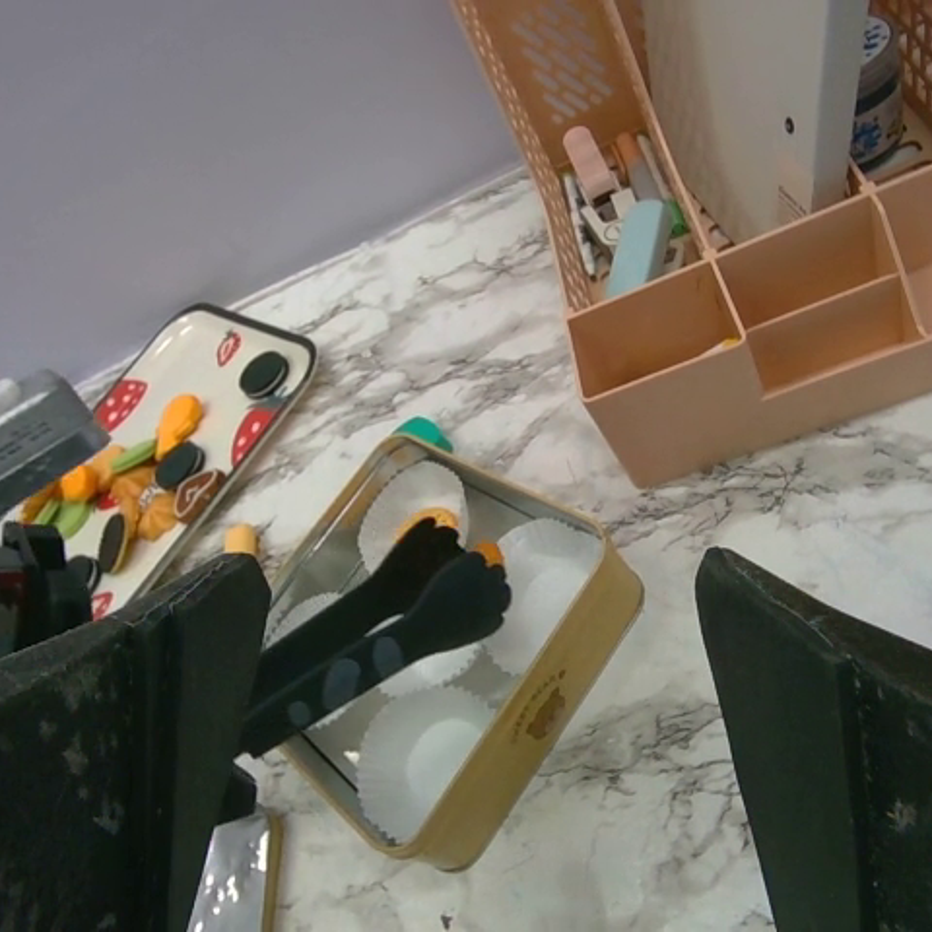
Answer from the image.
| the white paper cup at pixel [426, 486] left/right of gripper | Left. |
